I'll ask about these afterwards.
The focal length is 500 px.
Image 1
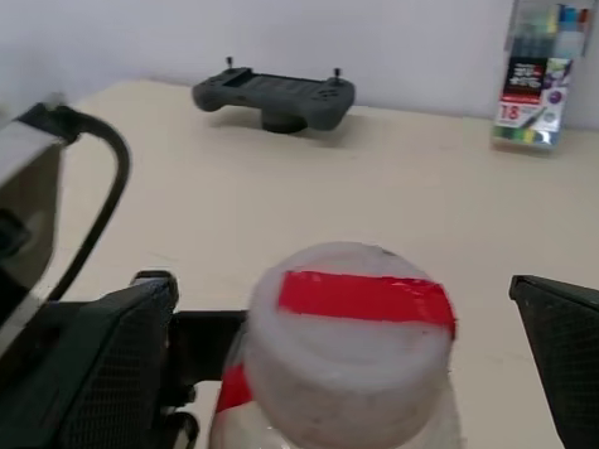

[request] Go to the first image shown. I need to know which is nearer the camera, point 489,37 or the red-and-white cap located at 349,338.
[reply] the red-and-white cap located at 349,338
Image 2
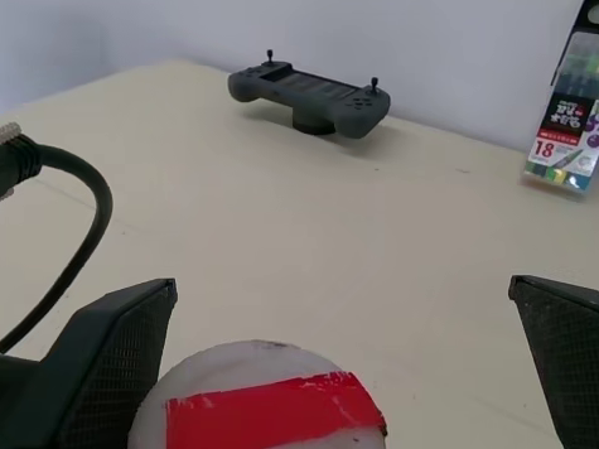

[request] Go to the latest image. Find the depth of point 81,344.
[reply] 6.9 centimetres
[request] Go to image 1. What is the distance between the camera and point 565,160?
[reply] 54.2 centimetres
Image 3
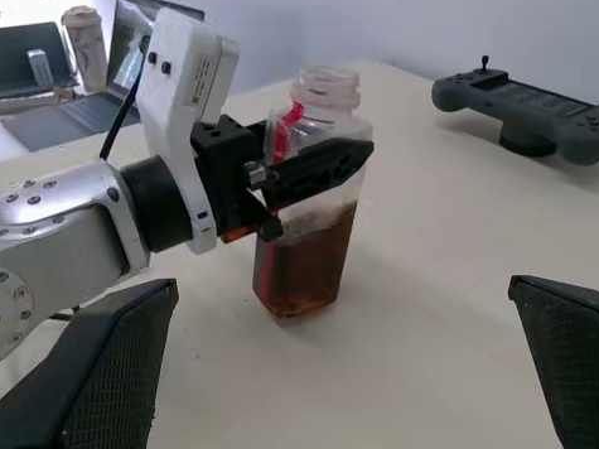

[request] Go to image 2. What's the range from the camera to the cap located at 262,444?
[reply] 6.8 centimetres
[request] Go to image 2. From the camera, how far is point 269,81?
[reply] 63.4 centimetres
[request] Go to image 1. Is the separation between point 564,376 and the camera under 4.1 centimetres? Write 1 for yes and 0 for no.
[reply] 0
